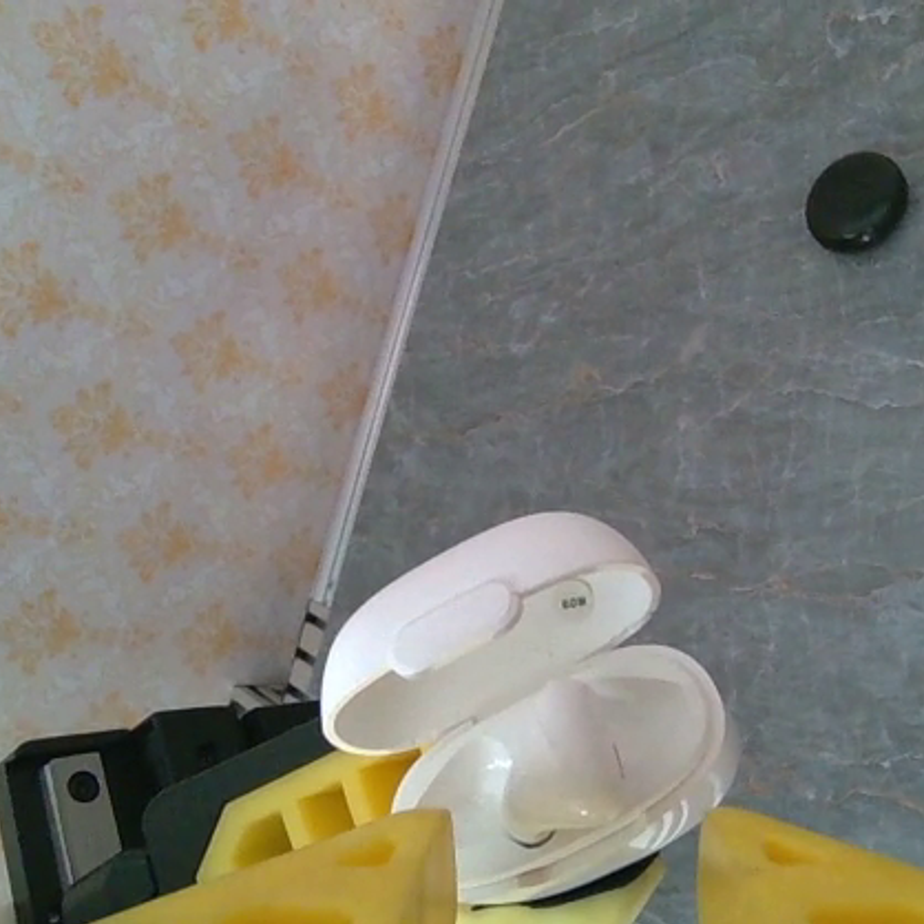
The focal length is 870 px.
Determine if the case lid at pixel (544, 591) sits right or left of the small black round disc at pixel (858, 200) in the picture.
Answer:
left
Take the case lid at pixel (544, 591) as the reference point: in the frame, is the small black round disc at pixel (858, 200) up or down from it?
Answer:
up
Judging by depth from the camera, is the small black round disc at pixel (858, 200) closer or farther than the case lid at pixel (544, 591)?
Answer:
farther
